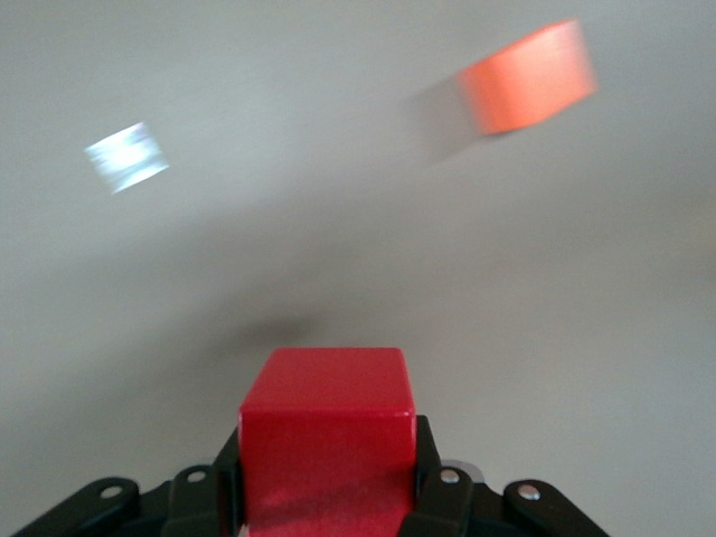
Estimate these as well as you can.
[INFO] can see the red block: YES
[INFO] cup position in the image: not found
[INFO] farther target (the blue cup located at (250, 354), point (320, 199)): no blue cup in this image
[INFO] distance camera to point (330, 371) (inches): 5.8
